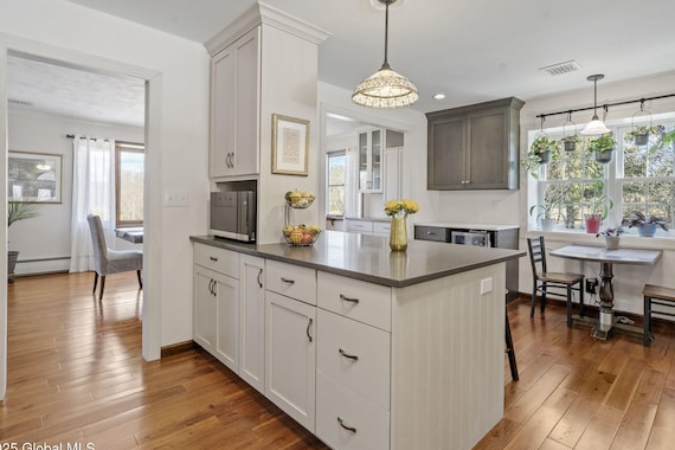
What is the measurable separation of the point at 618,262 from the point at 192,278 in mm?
3577

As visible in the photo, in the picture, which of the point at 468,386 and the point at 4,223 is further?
the point at 4,223

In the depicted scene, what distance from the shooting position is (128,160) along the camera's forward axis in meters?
6.59

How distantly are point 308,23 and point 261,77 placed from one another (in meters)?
0.54

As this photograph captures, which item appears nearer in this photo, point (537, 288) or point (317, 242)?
point (317, 242)

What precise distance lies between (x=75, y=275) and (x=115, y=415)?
184 inches

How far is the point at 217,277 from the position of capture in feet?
8.63

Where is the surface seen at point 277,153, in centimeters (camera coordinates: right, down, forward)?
(-42, -51, 260)

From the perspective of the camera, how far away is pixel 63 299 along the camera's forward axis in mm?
4459

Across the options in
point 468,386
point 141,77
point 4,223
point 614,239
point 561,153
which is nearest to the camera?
point 468,386

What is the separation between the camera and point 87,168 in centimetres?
611

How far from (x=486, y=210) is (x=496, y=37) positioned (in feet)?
8.40

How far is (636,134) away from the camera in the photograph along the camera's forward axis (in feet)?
11.7

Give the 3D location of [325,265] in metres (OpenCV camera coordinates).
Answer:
(-0.05, 0.19, 1.67)

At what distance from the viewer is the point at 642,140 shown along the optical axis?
3.54 meters

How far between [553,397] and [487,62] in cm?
275

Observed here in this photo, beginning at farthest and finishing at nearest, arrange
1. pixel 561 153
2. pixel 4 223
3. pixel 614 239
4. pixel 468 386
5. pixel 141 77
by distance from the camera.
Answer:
pixel 561 153, pixel 614 239, pixel 141 77, pixel 4 223, pixel 468 386

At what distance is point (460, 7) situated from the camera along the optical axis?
2.34 meters

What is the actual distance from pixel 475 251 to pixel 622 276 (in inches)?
111

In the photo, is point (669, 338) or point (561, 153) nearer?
point (669, 338)

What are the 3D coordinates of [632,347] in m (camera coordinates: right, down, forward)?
(2.47, 1.02, 2.95)

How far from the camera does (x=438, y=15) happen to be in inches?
96.1

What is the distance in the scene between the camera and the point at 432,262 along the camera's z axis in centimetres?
174
